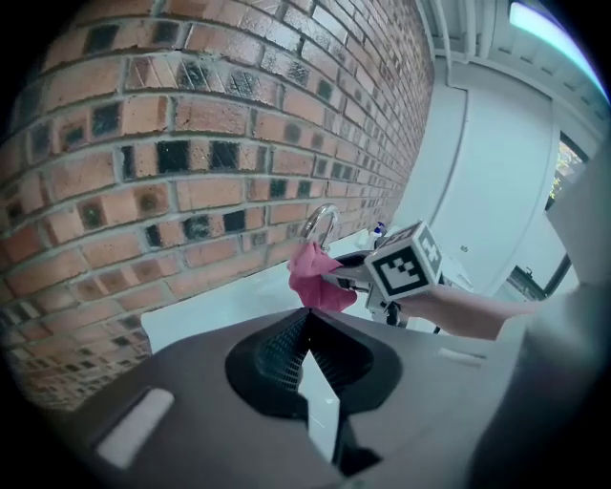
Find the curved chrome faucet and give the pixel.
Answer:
[321, 223]

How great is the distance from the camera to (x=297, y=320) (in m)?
0.090

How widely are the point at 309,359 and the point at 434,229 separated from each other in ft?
5.160

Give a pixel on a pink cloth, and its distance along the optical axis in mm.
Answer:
[317, 280], 263 mm

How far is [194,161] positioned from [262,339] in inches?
9.51

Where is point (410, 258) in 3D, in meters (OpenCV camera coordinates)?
(0.108, 0.017, 0.132)

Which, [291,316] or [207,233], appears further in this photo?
[207,233]

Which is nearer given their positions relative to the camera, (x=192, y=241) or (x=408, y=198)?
(x=192, y=241)

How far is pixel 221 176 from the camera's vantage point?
20.5 cm

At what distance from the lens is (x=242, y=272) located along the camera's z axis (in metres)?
0.344

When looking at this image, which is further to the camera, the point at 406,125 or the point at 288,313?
the point at 406,125

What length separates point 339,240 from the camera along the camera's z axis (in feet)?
2.193

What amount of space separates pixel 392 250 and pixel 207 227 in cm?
28.9

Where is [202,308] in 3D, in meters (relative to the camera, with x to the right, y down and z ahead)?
(-0.235, 0.150, 0.266)

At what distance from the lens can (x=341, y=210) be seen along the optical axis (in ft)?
1.766

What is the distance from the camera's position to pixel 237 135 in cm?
18.4

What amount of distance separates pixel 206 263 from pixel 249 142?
244 millimetres

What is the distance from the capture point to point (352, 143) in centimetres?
38.1

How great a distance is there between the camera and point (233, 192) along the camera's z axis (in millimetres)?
234
